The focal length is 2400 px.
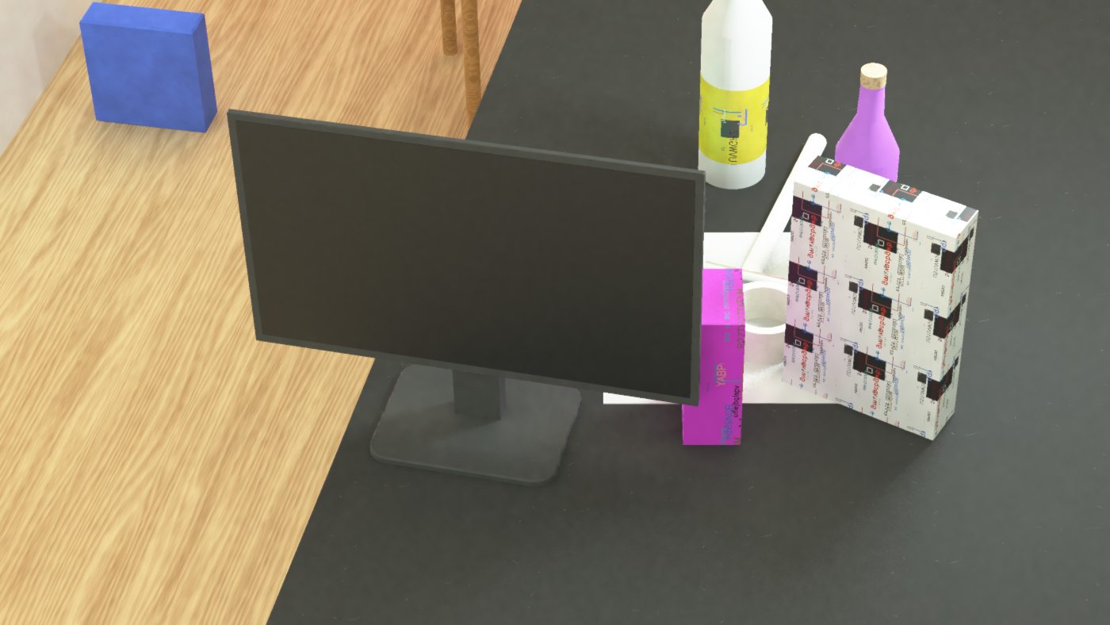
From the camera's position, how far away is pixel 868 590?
256.9 centimetres

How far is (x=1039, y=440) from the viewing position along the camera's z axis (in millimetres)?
2743

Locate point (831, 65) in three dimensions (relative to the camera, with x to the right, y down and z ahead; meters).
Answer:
(0.385, -0.344, 3.333)

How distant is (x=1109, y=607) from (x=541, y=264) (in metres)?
0.707

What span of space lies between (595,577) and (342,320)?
41.9cm

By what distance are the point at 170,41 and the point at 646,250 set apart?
6.461 feet

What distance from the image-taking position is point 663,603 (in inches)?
100.76

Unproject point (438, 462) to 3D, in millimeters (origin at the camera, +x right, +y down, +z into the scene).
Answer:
(-132, 171, 2719)

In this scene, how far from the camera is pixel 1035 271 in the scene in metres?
2.978

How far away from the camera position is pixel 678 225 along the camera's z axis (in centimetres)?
251.4

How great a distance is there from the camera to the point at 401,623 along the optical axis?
2545 mm

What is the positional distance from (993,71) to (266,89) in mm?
1677

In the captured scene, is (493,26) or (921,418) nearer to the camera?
(921,418)

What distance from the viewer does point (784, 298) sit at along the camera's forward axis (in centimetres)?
288.4

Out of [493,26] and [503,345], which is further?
[493,26]

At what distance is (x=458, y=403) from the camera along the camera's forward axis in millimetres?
2771

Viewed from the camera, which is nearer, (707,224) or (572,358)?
(572,358)

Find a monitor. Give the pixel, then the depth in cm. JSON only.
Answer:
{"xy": [473, 281], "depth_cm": 263.2}
